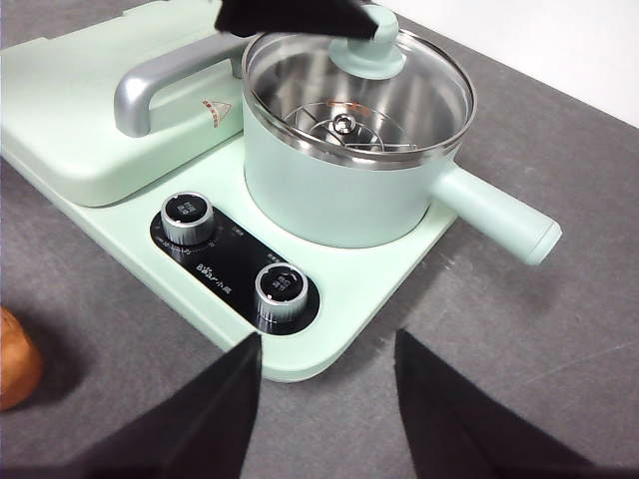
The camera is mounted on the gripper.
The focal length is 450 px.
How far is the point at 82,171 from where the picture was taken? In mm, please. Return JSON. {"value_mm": 298}
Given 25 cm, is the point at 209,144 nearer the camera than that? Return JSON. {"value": false}
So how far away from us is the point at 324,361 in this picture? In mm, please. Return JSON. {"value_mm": 274}
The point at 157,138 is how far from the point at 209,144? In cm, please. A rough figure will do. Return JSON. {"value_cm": 5}
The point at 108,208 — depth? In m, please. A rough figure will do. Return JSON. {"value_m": 0.32}
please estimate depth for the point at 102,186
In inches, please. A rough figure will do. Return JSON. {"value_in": 12}
